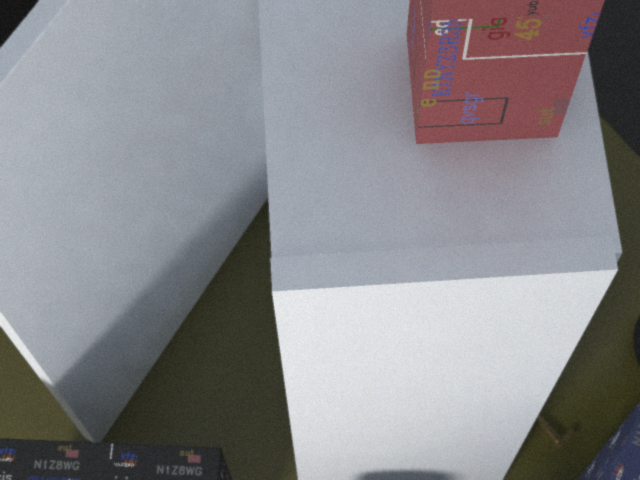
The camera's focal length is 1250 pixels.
The depth of the hex key @ (554, 433) is 1.06 m.
The camera sees point (314, 436) at a depth of 0.83 m.
By my estimate, point (509, 343) is 0.67 m from the camera.
